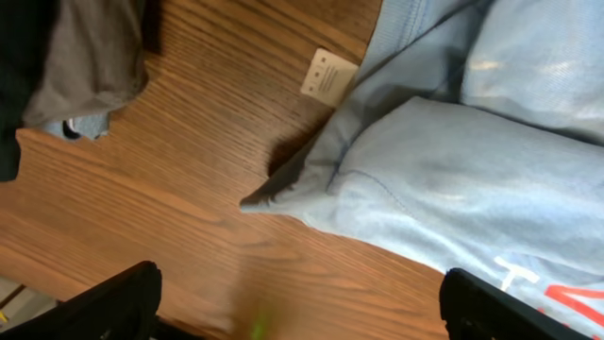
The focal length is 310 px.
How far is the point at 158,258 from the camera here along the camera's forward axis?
0.287 m

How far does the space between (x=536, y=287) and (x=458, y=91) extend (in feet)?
0.519

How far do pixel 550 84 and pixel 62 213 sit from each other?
0.367 m

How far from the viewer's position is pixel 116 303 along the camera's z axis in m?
0.074

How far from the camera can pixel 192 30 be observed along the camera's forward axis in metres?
0.166

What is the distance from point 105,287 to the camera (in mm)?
73

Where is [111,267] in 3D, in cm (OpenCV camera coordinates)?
(-19.6, 10.0, 31.2)

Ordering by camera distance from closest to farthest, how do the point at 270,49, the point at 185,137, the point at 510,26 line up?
the point at 510,26 → the point at 270,49 → the point at 185,137

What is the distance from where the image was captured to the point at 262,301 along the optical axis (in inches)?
11.50

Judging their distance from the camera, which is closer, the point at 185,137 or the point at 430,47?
the point at 430,47

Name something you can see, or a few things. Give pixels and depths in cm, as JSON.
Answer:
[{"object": "small paper tag", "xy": [328, 77], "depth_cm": 16.6}]

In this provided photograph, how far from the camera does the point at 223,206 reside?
9.19 inches

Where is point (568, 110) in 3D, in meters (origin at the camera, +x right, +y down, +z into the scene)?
(0.115, -0.026, 0.131)

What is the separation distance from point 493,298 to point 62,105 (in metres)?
0.184

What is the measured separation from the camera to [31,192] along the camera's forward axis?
0.890 feet

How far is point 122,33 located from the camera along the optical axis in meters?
0.136

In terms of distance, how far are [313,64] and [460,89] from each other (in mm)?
74
